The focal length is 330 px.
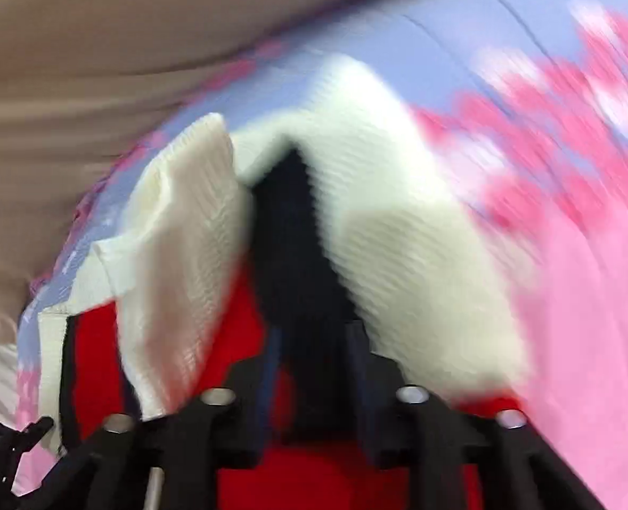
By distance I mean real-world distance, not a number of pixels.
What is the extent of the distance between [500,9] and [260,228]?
8.18 inches

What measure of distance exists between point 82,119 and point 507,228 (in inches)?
17.94

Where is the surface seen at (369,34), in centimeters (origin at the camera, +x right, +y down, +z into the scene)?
(4.0, -15.7, 19.4)

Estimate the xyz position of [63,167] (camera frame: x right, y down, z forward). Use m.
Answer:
(-0.379, -0.133, 0.379)

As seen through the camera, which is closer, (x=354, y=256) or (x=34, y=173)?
(x=354, y=256)

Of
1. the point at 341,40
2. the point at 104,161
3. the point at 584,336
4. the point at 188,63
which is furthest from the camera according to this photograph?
the point at 104,161

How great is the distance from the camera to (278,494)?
12.4 centimetres

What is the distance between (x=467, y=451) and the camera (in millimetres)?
63

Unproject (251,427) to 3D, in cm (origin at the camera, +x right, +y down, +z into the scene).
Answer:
(-1.5, 4.3, 7.3)

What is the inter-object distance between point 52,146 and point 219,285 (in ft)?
1.25

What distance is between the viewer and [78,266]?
1.139 ft

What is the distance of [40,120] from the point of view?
279 millimetres

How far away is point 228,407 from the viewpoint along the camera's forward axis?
76mm

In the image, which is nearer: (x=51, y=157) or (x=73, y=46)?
(x=73, y=46)

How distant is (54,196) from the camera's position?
412 millimetres

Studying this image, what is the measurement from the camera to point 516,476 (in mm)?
50

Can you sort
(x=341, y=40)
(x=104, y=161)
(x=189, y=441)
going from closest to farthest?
(x=189, y=441)
(x=341, y=40)
(x=104, y=161)

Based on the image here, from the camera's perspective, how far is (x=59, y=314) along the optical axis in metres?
0.31

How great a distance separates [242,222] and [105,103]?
1.000 feet

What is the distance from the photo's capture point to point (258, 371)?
91 millimetres

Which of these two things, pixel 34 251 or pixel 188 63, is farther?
pixel 34 251

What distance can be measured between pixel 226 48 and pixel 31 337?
589 millimetres

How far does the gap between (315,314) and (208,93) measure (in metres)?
0.28
